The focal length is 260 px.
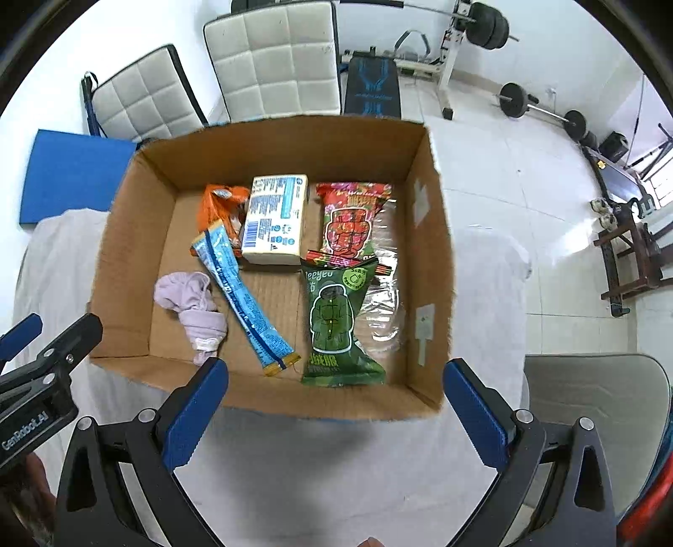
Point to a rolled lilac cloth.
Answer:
(194,312)

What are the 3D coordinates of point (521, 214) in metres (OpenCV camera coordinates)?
(1.162, -0.435, 1.256)

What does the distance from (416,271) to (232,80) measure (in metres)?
0.976

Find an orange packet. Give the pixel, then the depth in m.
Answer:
(219, 201), 0.307 m

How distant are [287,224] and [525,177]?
6.096 ft

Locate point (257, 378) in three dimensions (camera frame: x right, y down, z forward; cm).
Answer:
(-9.2, 11.2, 28.7)

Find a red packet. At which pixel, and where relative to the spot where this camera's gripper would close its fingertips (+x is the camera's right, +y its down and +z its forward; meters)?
(351, 218), offset (0.020, -0.116, 0.176)

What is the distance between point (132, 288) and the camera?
28.3 centimetres

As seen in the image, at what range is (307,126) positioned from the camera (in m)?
0.256

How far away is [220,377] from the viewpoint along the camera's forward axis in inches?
4.12

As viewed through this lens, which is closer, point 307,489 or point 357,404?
point 357,404

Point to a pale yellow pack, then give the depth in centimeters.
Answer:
[276, 218], 29.5 centimeters

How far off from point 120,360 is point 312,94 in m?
0.999

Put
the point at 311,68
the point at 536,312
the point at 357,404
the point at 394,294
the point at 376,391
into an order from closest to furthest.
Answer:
the point at 357,404 < the point at 376,391 < the point at 394,294 < the point at 311,68 < the point at 536,312

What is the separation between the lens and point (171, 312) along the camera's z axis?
325mm

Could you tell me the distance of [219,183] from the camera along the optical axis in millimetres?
356

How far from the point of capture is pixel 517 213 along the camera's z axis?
1258mm

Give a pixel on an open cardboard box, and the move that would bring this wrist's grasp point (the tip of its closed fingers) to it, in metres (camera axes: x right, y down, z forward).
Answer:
[126,235], offset (-0.285, -0.105, 0.138)

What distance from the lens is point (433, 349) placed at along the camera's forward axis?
221 millimetres

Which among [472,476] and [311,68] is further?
[311,68]

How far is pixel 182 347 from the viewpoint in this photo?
31.2 cm

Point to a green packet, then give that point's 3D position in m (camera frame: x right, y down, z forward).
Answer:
[337,324], at (0.003, 0.039, 0.258)

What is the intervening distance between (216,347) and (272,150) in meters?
0.256
